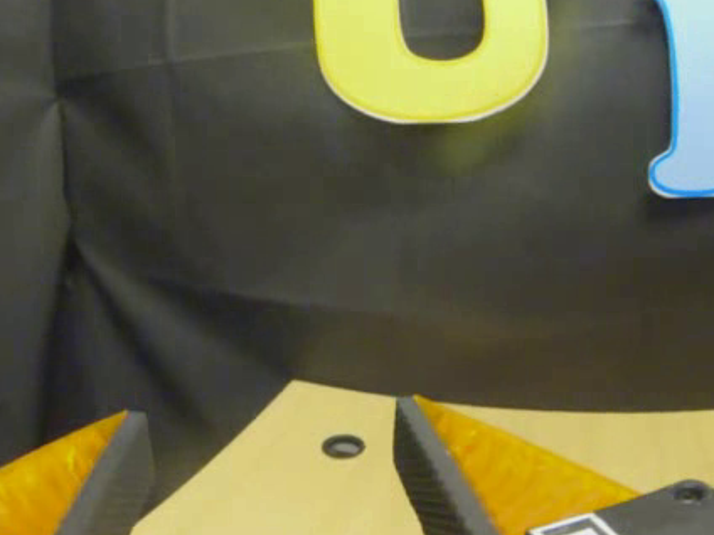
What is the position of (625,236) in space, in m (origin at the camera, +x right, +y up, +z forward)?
(0.364, 0.031, 0.666)

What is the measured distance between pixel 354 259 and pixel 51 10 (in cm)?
78.3

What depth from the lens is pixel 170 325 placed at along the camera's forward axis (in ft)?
3.062

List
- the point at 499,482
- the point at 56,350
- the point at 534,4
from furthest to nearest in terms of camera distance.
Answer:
the point at 56,350 → the point at 534,4 → the point at 499,482

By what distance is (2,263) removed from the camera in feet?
2.574

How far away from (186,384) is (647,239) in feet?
2.716

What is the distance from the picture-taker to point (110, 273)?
92.9 cm

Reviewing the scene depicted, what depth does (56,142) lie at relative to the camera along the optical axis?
0.872m

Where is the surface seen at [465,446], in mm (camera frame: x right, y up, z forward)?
(30, -53, 132)

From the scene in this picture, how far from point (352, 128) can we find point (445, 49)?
18.0 cm

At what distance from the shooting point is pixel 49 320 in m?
0.899

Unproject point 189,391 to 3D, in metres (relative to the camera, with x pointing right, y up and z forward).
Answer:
(-0.308, -0.280, 0.980)

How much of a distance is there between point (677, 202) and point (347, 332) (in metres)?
0.527

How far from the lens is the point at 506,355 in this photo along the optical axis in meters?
0.778

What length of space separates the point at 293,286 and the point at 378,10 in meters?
0.481

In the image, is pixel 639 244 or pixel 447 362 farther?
pixel 447 362

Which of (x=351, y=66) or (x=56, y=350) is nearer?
(x=351, y=66)

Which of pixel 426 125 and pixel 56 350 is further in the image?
pixel 56 350

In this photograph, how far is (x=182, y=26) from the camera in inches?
29.25

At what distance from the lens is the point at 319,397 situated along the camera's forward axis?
882 mm

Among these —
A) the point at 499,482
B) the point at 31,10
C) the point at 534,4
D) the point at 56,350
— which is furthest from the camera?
the point at 56,350

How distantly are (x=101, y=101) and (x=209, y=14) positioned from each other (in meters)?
0.274

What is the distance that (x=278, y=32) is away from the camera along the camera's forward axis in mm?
709
